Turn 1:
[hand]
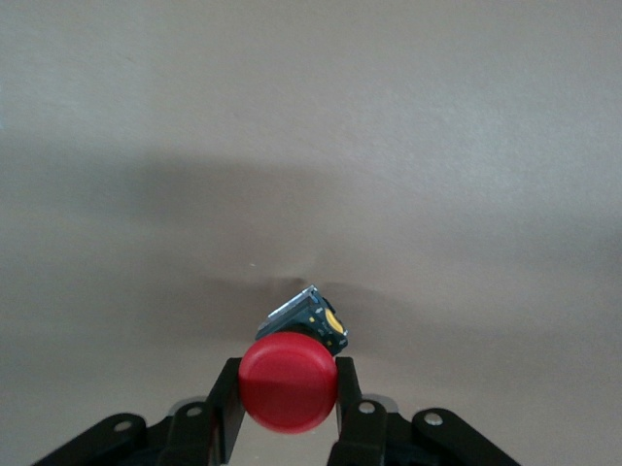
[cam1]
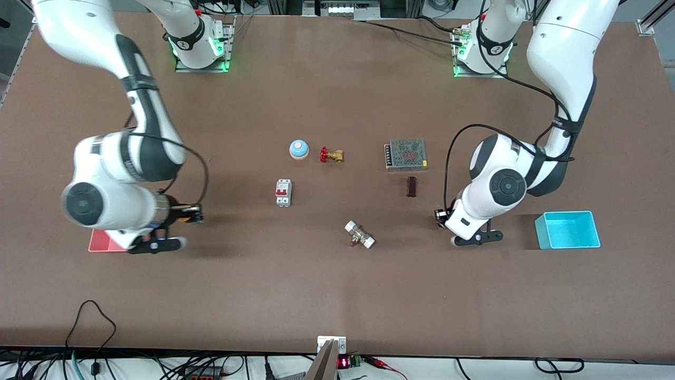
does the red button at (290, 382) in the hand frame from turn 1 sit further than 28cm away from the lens no
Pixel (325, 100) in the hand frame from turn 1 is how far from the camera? 20.4cm.
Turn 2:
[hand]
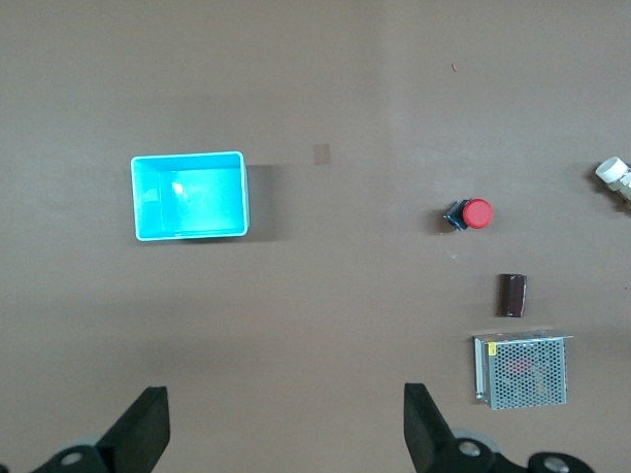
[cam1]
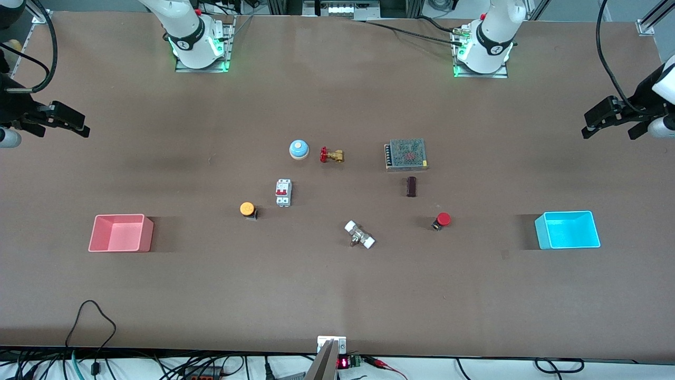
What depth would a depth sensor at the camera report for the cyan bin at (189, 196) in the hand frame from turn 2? That's 58.3cm.
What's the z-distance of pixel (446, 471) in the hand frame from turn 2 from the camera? Approximately 9.5cm.
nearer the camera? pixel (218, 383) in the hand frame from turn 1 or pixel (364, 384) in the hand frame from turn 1 Pixel (218, 383) in the hand frame from turn 1 is the nearer one.
